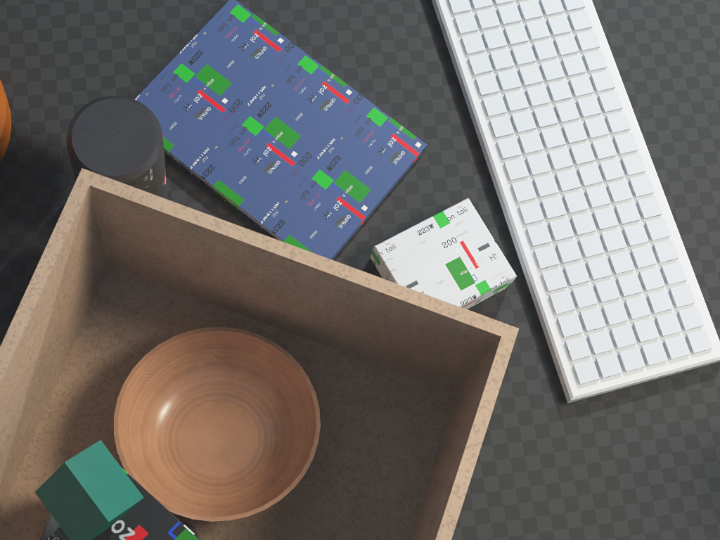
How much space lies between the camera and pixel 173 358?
0.98 meters

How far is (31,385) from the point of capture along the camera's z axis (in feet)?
2.96

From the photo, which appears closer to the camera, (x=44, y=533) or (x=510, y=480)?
(x=44, y=533)

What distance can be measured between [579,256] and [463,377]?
0.496 ft

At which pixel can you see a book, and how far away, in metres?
[278,133], 1.056 metres

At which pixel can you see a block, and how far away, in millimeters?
[88,493], 816 millimeters

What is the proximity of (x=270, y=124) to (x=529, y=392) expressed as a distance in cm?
29.2

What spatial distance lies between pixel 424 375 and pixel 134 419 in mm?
216

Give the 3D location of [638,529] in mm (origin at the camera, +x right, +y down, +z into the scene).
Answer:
(208, 195, 1001)

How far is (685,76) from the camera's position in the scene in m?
1.12

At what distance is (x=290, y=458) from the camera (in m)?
0.96

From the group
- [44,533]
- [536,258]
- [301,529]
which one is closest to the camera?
[44,533]

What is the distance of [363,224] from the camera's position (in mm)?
1052

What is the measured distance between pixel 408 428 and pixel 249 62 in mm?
319

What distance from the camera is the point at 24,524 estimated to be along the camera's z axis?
3.122 feet

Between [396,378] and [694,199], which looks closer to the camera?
[396,378]

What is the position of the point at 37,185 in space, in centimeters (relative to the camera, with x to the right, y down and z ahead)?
(-24.9, -6.6, 103.3)

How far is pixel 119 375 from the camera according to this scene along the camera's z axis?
99.2 centimetres

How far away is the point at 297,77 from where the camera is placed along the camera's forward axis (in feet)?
3.52
